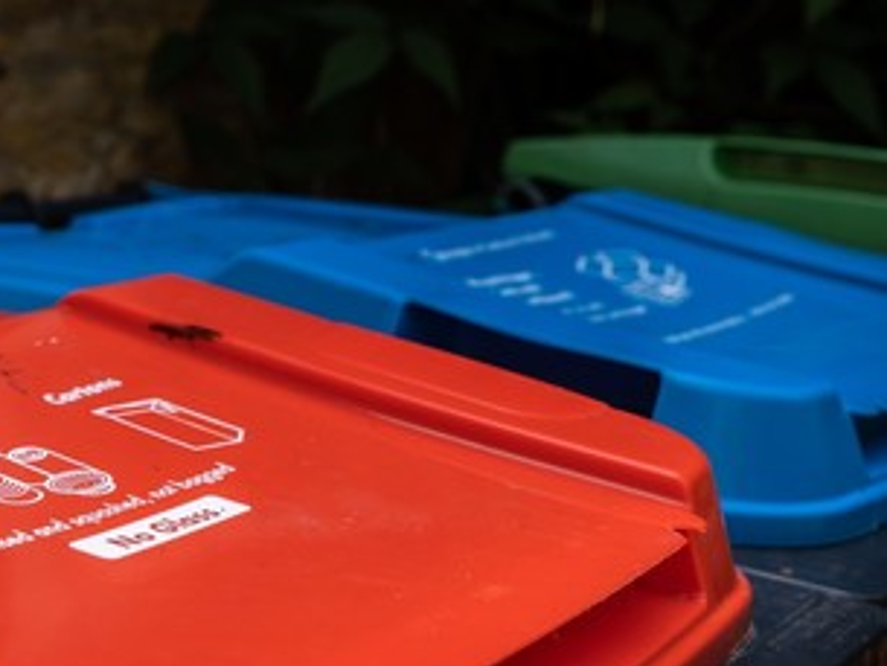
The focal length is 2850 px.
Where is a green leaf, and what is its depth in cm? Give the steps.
Pixel: (350, 65)
Opposite edges: (309, 103), (385, 36)
Span in pixels = sqrt((385 - 309)^2 + (103 - 36)^2) = 101 px
True span ≈ 7.0 cm
Distance from the camera = focal length * true span / span in pixels = 2850 * 7.0 / 101 = 197.5 cm
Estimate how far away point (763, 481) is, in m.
1.35
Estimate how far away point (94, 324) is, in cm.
133.7
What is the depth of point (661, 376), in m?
1.37
